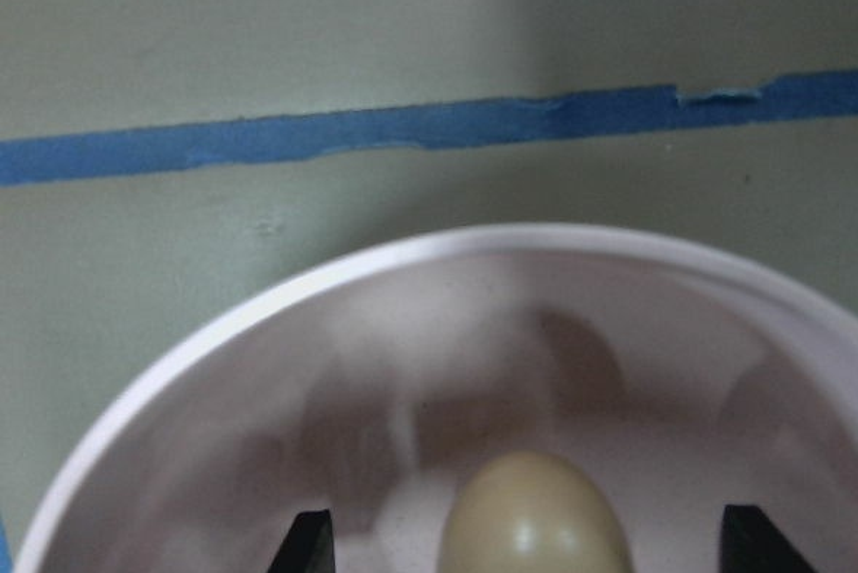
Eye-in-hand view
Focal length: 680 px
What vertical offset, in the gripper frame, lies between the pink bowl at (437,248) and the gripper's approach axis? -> Up by 67 millimeters
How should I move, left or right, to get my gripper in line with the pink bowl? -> Left
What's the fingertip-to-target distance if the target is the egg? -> 9 millimeters
